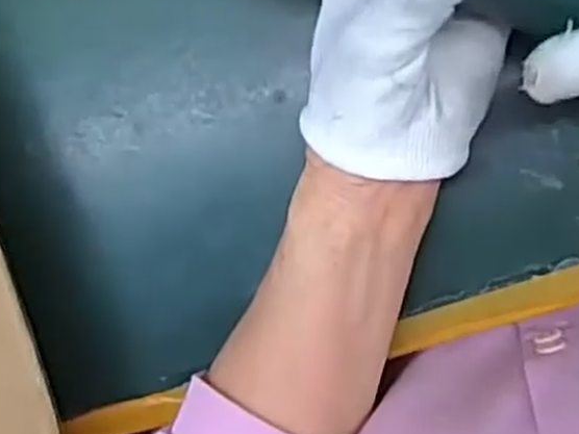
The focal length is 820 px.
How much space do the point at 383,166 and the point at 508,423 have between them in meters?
0.106

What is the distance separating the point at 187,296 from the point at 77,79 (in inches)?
4.50

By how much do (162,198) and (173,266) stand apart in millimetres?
33

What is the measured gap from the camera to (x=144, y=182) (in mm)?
386

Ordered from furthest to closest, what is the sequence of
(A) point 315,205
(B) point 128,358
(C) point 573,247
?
(B) point 128,358
(C) point 573,247
(A) point 315,205

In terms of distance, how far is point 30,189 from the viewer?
0.392 m

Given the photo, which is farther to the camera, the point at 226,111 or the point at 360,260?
the point at 226,111

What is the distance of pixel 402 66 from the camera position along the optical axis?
285mm

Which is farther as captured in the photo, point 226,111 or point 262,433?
point 226,111

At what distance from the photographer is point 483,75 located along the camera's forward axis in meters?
0.322

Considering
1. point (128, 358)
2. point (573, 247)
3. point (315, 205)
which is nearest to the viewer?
point (315, 205)

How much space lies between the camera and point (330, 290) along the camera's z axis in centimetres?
32.9

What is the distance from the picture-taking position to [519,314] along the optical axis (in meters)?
0.371

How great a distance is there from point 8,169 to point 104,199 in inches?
1.91

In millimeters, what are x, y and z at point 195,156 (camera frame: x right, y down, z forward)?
(-44, -28, 382)

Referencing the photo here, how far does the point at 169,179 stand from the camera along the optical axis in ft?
1.264

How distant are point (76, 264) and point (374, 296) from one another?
0.490 feet

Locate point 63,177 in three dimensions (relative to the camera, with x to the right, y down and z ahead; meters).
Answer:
(-0.108, -0.019, 0.391)

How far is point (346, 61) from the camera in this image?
288 mm

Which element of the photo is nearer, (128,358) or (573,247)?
(573,247)

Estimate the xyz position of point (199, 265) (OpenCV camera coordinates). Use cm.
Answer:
(-4.3, 2.3, 38.9)

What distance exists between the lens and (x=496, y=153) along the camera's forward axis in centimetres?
36.2
